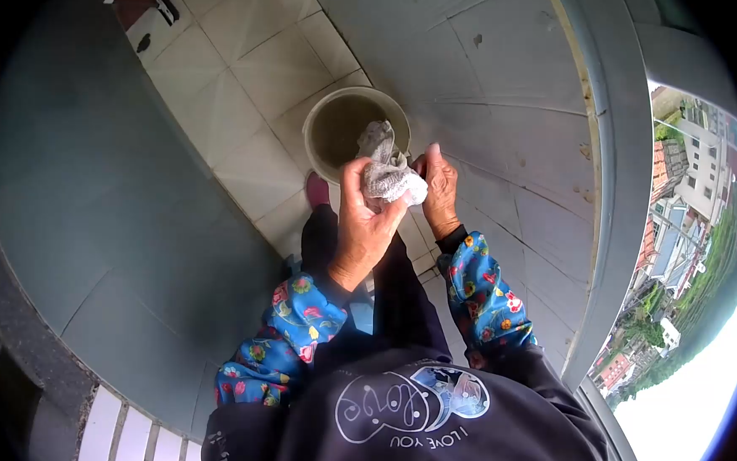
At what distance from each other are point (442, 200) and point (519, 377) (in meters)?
0.260

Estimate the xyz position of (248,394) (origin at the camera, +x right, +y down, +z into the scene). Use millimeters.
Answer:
(-125, 169, 209)

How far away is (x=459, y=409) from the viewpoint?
0.610 feet

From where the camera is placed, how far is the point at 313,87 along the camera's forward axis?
0.819 metres

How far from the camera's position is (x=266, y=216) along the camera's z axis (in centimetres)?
101.8

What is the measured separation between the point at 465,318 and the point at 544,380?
0.168 metres

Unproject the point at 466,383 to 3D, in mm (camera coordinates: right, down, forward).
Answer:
(99, 151, 213)

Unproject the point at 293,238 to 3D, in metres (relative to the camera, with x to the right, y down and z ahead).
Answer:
(-0.318, 0.032, 1.071)

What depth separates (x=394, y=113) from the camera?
25.73 inches

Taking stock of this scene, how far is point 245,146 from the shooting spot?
0.868 m

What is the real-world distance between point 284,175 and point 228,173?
0.741 ft

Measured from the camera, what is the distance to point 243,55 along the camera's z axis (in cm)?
69.6

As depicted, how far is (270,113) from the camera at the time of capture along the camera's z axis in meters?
0.833

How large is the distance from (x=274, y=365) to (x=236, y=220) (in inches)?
29.49

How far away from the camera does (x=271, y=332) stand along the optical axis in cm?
28.3

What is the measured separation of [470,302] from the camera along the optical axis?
0.347 metres

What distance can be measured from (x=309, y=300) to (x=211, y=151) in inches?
34.21
